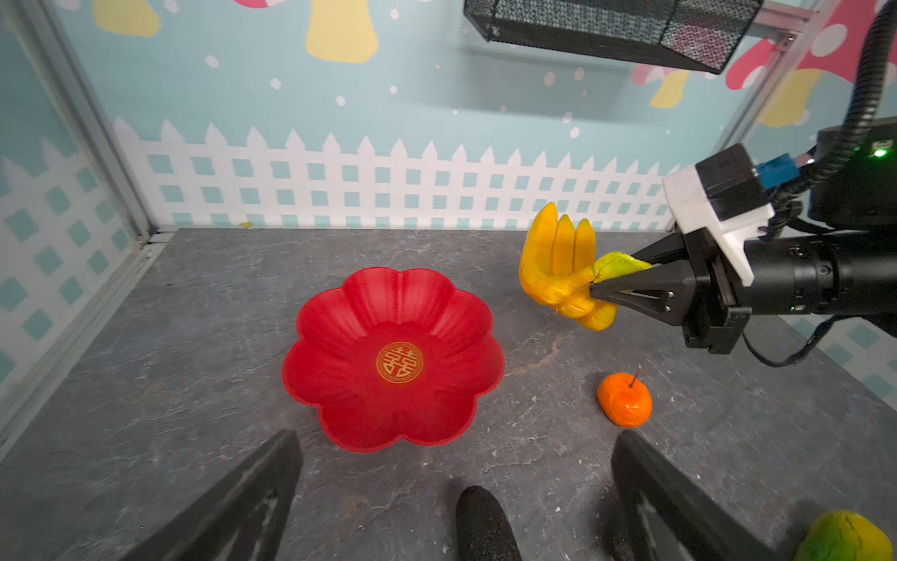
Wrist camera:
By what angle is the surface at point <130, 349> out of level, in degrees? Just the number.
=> 0
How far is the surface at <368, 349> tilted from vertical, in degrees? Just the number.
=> 87
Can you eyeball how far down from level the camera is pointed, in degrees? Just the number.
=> 40
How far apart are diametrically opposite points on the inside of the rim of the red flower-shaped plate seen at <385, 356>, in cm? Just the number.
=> 23.3
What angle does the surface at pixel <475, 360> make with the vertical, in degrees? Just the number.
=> 46
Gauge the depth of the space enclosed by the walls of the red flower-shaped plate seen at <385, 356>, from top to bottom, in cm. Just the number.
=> 4.6
